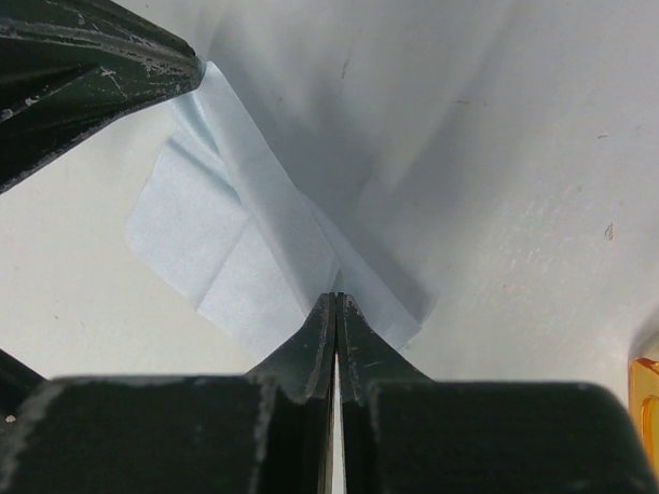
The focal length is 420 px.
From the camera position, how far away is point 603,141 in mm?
139

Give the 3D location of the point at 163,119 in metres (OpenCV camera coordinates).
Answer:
(-0.073, -0.057, 0.189)

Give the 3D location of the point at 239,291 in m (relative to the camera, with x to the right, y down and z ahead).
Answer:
(-0.041, 0.021, 0.195)

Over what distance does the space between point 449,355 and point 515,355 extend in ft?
0.08

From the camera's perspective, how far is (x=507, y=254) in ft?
0.51

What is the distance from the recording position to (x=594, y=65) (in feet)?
0.45

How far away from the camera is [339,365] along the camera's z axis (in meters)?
0.09

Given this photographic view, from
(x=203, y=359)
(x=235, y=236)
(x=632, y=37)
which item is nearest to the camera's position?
(x=632, y=37)

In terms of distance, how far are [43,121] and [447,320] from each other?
0.15 m

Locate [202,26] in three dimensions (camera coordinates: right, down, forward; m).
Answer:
(-0.052, -0.090, 0.174)

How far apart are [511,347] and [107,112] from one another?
0.543 ft

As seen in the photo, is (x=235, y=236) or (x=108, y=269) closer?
(x=235, y=236)

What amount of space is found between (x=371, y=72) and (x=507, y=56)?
4.8cm

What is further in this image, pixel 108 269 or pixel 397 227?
pixel 108 269

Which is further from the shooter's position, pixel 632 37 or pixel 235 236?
pixel 235 236

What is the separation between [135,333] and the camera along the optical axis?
0.22 meters

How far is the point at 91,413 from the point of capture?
0.03 m

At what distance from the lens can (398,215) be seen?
0.544 feet

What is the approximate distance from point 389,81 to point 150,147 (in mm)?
112

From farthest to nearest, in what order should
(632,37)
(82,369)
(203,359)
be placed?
(82,369) → (203,359) → (632,37)

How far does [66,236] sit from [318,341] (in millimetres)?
185

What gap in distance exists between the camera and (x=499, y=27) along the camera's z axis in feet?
0.47

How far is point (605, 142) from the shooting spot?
0.14 meters
